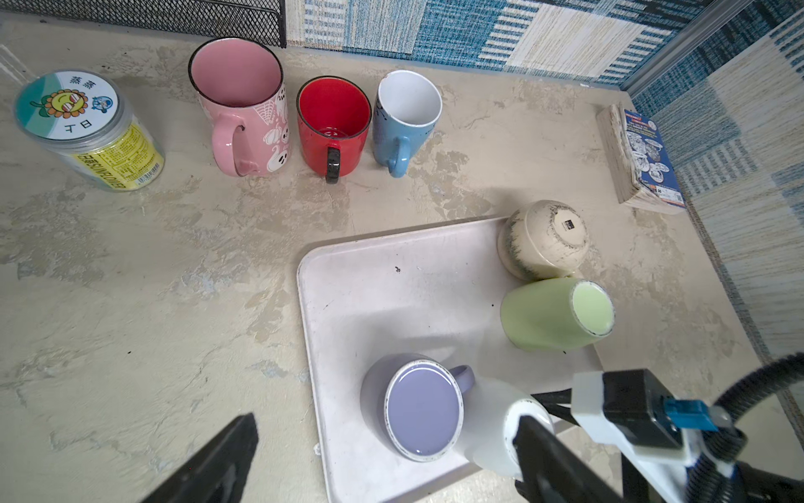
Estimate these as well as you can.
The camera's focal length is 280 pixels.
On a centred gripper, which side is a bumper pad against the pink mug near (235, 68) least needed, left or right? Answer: right
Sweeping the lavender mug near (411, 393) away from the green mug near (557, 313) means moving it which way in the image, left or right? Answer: left
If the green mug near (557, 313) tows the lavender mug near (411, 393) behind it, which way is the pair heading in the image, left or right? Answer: right
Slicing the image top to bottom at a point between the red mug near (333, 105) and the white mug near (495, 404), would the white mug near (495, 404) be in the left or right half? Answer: right
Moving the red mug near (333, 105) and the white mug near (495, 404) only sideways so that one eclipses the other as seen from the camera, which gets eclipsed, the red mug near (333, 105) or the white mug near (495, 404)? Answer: the red mug
